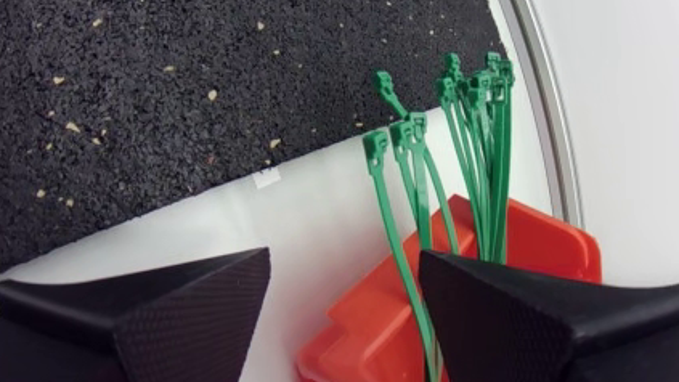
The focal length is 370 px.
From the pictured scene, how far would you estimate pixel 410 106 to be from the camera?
0.236 meters

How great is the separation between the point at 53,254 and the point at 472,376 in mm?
154

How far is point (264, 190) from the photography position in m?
0.180

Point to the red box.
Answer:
(403, 349)

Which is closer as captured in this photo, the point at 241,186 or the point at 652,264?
the point at 241,186

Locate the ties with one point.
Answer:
[469,154]

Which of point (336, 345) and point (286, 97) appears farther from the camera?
point (286, 97)

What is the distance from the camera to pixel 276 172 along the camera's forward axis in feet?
0.605

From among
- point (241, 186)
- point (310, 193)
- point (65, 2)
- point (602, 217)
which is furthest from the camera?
point (602, 217)

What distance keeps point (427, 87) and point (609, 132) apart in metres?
0.335

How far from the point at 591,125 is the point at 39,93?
0.559 m

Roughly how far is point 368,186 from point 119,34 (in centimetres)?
16.1

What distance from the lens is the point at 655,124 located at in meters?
0.338

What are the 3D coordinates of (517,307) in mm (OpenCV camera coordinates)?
(35, 24, 64)

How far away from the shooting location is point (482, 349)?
0.079 metres

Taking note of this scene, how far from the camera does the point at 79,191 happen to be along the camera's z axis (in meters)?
0.114

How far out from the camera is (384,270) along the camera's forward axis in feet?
0.508

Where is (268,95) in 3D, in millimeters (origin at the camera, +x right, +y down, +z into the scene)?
(-34, -46, 169)

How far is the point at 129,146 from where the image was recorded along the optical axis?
0.418 ft
